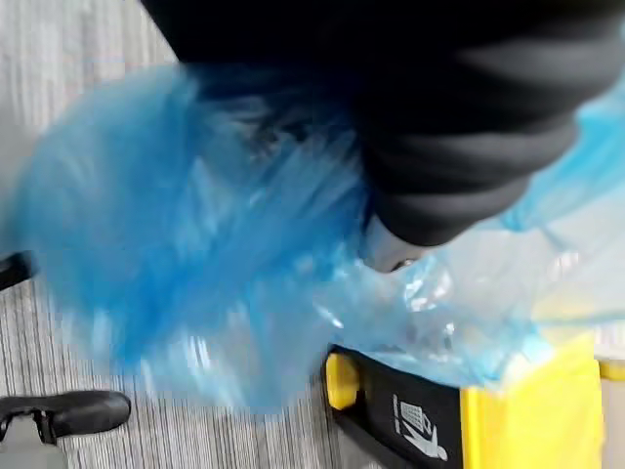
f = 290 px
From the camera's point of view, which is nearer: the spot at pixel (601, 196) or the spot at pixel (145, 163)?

spot at pixel (145, 163)

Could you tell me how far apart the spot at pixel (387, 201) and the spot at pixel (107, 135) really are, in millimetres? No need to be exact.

90

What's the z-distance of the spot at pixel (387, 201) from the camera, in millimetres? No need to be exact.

64

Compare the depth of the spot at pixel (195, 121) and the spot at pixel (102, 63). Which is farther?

spot at pixel (102, 63)

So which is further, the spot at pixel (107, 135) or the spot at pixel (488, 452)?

spot at pixel (488, 452)

